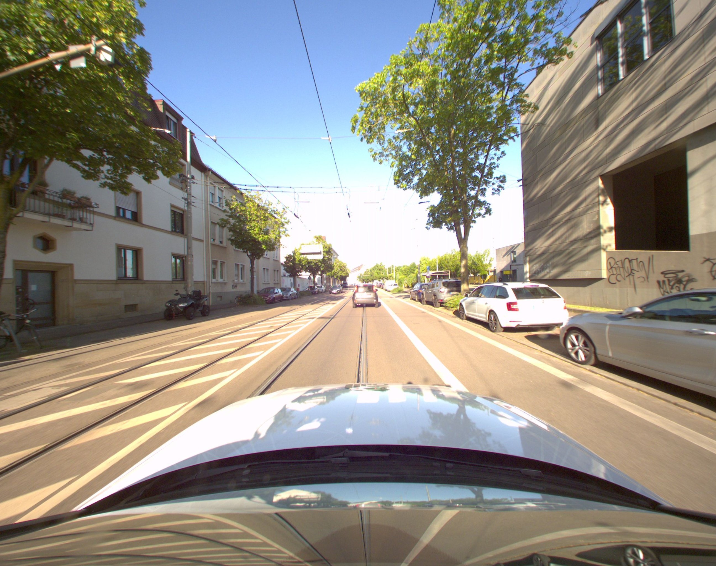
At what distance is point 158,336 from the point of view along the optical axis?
896cm

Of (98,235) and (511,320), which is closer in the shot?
(511,320)

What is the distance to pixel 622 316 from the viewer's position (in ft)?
13.3

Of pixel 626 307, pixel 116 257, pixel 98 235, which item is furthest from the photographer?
pixel 116 257

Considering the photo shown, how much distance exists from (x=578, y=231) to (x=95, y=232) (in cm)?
2122

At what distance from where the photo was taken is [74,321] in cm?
1120

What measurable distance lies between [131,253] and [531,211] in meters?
21.9

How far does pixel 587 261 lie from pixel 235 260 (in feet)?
83.7

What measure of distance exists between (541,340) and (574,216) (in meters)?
8.08

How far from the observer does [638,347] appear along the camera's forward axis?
379 cm

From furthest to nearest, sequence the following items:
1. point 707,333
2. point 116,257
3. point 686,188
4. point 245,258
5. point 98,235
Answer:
point 245,258 → point 116,257 → point 98,235 → point 686,188 → point 707,333

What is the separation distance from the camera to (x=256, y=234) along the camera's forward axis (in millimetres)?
21044

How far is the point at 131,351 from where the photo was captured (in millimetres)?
6690

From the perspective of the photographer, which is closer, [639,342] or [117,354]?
[639,342]

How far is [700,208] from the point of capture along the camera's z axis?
7.40 m

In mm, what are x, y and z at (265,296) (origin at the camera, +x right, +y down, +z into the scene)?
(-8533, 1339, 23510)

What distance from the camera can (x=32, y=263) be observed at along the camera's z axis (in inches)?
388

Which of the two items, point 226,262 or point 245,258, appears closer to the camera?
point 226,262

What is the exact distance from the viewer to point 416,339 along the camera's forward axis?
7260 millimetres

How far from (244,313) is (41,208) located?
886 centimetres

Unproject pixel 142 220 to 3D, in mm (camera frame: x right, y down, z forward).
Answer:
(-12100, -3276, 14708)

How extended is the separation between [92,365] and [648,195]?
78.6ft

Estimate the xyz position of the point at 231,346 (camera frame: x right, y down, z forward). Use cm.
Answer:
(-340, 166, 694)
